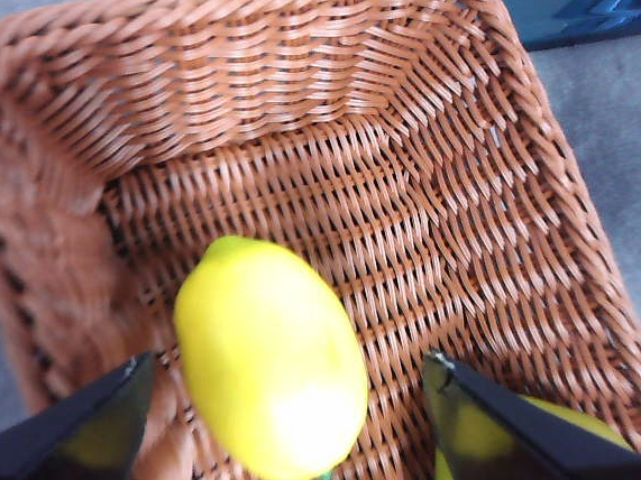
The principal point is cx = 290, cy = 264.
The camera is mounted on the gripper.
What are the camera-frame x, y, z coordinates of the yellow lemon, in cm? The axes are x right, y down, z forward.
-0.5, 2.7, 14.8
